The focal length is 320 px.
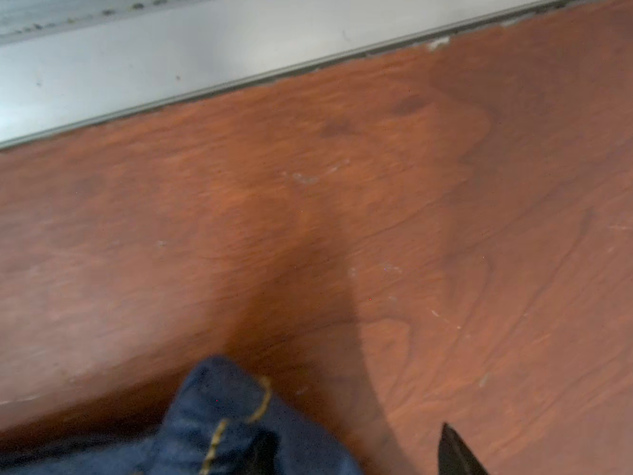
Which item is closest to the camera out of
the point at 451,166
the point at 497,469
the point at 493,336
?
the point at 451,166

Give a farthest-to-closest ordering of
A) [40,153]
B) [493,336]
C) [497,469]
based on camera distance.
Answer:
[497,469] → [493,336] → [40,153]

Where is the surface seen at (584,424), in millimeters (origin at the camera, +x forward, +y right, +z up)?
(163, 158, -103)

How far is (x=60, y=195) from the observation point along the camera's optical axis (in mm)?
91

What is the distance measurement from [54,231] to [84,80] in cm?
4.1

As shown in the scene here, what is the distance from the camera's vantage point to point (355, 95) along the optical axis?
0.098 meters

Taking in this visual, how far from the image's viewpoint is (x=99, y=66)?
103mm

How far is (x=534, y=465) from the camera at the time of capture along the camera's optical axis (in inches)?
6.38

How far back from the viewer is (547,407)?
152 millimetres

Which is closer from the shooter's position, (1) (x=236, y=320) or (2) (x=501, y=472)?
(1) (x=236, y=320)

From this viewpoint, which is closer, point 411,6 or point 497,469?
point 411,6

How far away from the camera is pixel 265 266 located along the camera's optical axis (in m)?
0.105

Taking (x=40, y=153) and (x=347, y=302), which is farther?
(x=347, y=302)

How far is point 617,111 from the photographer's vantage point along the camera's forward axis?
11.7 centimetres

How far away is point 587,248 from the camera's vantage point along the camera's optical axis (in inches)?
5.15

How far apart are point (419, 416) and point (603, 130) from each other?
0.135 metres

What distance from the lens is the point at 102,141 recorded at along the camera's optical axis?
0.297ft

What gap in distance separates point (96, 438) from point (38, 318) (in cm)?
3.8

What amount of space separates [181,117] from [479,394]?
6.17 inches

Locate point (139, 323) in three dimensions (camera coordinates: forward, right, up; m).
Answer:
(0.102, -0.052, -0.024)

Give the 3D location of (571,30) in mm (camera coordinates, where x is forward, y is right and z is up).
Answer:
(106, 90, 68)

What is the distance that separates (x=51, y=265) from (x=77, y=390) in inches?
1.46
